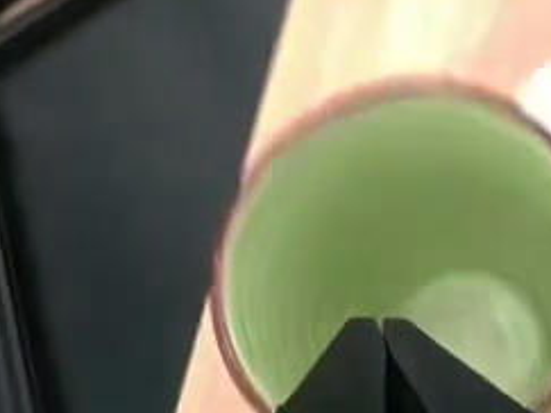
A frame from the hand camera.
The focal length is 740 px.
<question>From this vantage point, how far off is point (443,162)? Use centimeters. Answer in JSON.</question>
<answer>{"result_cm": 19.3}</answer>
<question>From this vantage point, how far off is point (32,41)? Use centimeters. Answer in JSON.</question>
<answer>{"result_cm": 64.1}</answer>
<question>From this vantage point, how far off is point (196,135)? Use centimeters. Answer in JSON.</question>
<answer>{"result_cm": 53.2}</answer>
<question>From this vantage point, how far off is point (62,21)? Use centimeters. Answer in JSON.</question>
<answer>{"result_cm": 63.7}</answer>
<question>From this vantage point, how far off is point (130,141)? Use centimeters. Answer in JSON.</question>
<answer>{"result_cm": 55.5}</answer>
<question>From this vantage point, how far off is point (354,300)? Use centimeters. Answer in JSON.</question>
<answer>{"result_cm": 21.9}</answer>
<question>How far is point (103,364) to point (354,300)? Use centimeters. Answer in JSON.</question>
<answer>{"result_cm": 31.4}</answer>
